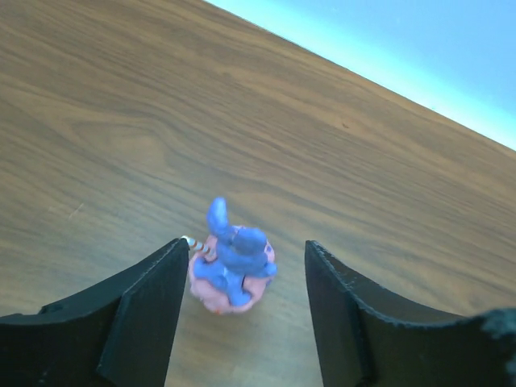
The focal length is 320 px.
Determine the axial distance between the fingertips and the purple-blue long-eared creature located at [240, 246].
Approximately 0.011 meters

